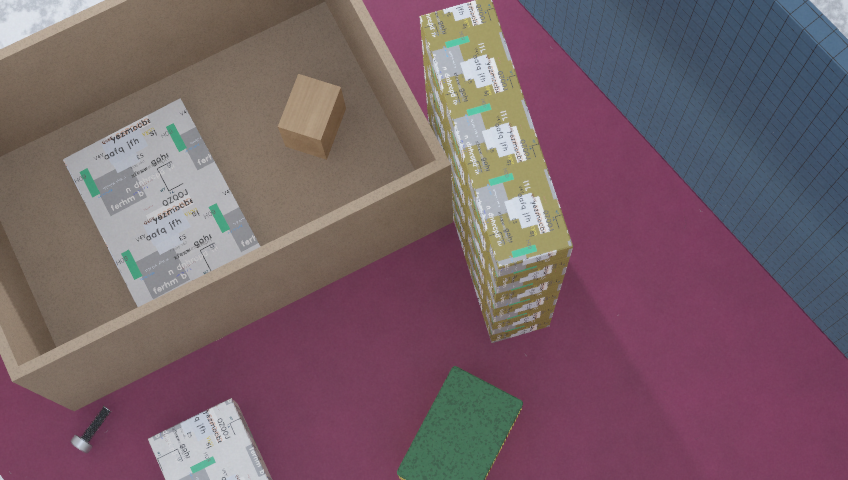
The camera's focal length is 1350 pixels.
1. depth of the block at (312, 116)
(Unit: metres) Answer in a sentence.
That's 1.209m.
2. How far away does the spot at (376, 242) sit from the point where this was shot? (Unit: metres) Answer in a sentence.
I'd estimate 1.178m.
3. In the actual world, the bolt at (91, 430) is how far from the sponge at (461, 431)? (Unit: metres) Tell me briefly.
roughly 0.326m
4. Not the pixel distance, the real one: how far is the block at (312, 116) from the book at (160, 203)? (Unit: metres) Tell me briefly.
Approximately 0.163m.
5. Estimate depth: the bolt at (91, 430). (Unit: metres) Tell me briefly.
Estimated at 1.189m.
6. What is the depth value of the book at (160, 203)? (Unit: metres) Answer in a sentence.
It's roughly 1.237m from the lens.
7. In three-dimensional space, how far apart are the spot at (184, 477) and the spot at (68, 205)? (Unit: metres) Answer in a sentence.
I'd say 0.284m.
